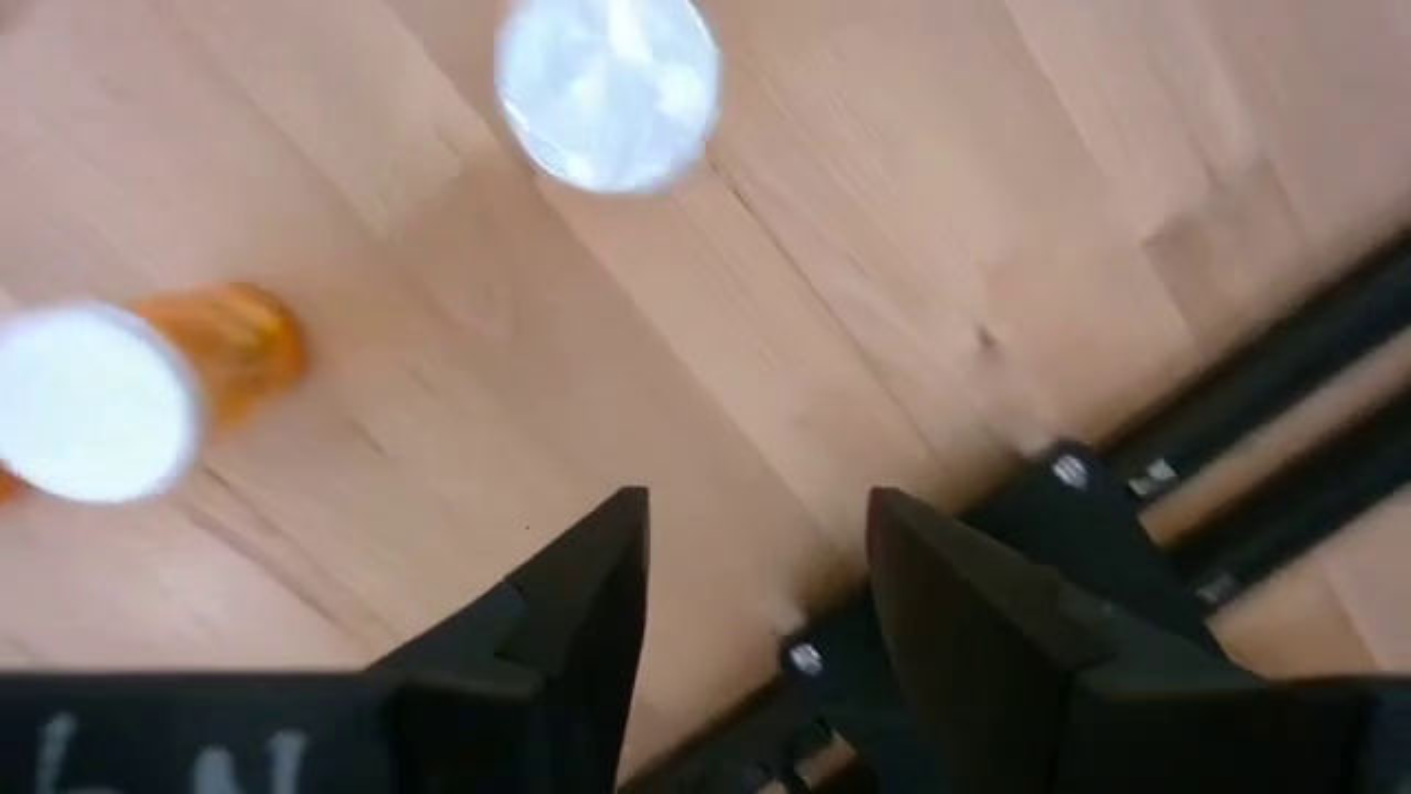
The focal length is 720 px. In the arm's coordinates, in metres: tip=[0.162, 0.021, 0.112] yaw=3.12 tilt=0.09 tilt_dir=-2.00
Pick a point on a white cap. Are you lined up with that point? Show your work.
White cap: at (100, 393)
Where the gripper would land: (721, 344)
Error right in the picture ≈ -0.138 m
Error up in the picture ≈ 0.005 m (as if seen from straight overhead; perspective puts the point's pixel below the landing spot)
Picture right, in the arm's axes = (cos(yaw), sin(yaw)) = (cos(3.12), sin(3.12)) = (-1.000, 0.022)
Picture up, in the arm's axes = (-sin(yaw), cos(yaw)) = (-0.022, -1.000)
Move = error right * picture right + error up * picture up = -0.138 * (-1.000, 0.022) + 0.005 * (-0.022, -1.000) = (0.138, -0.008) m
Target = tip + move = (0.162, 0.021) + (0.138, -0.008) = (0.300, 0.013) m
Length of the move = sqrt(0.138^2 + (-0.008)^2) = 0.138 m
Lined up (within 0.02 m)? 0.138 >= 0.02, so no
